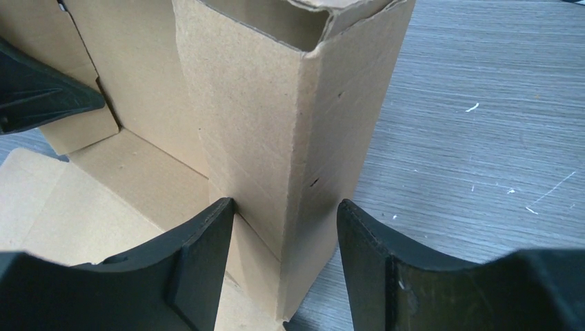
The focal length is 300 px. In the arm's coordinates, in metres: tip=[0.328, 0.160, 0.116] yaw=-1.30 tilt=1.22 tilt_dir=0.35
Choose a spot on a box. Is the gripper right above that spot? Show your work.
Box: pixel (244, 82)
Going straight down, the gripper lands at: (282, 205)
Error right in the picture: about 0.003 m
Error up in the picture: about 0.026 m
Picture right, in the arm's axes = (cos(yaw), sin(yaw)) = (cos(-1.30), sin(-1.30)) = (0.267, -0.964)
Picture up, in the arm's axes = (-sin(yaw), cos(yaw)) = (0.964, 0.267)
Move = error right * picture right + error up * picture up = 0.003 * (0.267, -0.964) + 0.026 * (0.964, 0.267) = (0.026, 0.004) m
Target = tip + move = (0.328, 0.160) + (0.026, 0.004) = (0.354, 0.164) m
Length of the move = sqrt(0.026^2 + 0.004^2) = 0.026 m
Lined up (within 0.02 m)? 0.026 >= 0.02, so no
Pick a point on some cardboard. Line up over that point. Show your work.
Cardboard: pixel (289, 62)
Going straight down, the gripper lands at: (282, 205)
Error right in the picture: about 0.020 m
Error up in the picture: about 0.021 m
Picture right, in the arm's axes = (cos(yaw), sin(yaw)) = (cos(-1.30), sin(-1.30)) = (0.267, -0.964)
Picture up, in the arm's axes = (-sin(yaw), cos(yaw)) = (0.964, 0.267)
Move = error right * picture right + error up * picture up = 0.020 * (0.267, -0.964) + 0.021 * (0.964, 0.267) = (0.026, -0.014) m
Target = tip + move = (0.328, 0.160) + (0.026, -0.014) = (0.354, 0.146) m
Length of the move = sqrt(0.026^2 + (-0.014)^2) = 0.030 m
Lined up before moving (within 0.02 m)? 0.030 >= 0.02, so no
